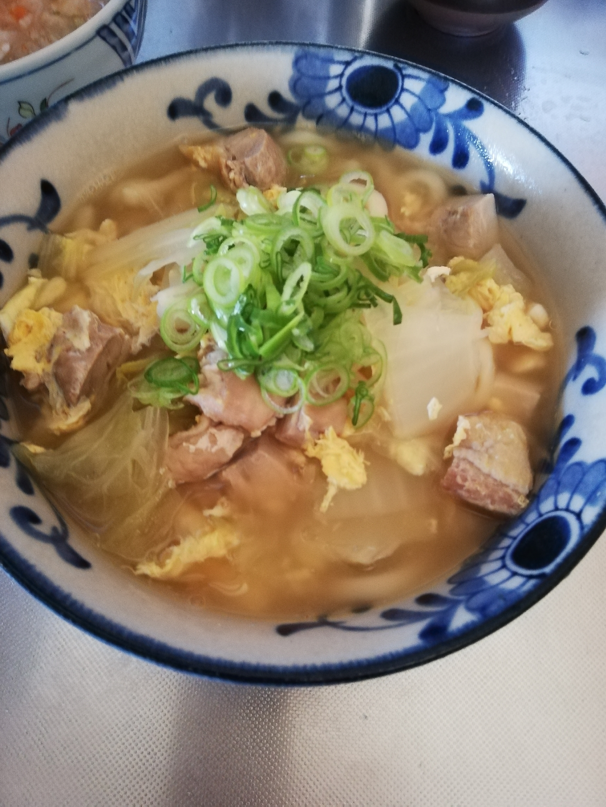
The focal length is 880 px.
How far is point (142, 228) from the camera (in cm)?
29.1
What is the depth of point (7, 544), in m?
0.206
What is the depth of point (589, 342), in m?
0.259
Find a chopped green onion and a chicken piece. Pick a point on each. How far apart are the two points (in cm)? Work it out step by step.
Chopped green onion: at (173, 375), depth ≈ 25.7 cm
Chicken piece: at (489, 464), depth ≈ 24.7 cm
Difference in the image plane ≈ 9.4 cm
Depth difference = 25.7 - 24.7 = 1.0 cm
Distance = √(difference in the image plane² + depth difference²) = √(9.4² + 1.0²) = 9.5 cm
